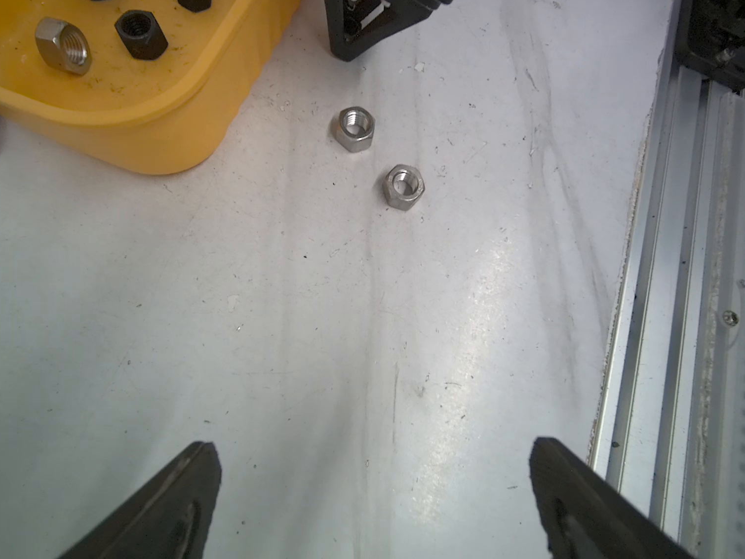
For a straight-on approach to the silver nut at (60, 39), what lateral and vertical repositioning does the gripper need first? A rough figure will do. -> 16 cm to the left and 11 cm up.
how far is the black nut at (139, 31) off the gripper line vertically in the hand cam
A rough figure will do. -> It's 11 cm up.
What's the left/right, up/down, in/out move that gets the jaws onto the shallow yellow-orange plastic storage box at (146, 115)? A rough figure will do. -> To get to the shallow yellow-orange plastic storage box: 9 cm to the left, 8 cm up and 8 cm forward.
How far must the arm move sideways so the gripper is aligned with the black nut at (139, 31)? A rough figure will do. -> Estimate: 14 cm to the left.
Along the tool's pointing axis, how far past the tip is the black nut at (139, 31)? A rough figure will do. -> 18 cm more.
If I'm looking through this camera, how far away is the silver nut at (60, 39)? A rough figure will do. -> Its depth is about 18 cm.
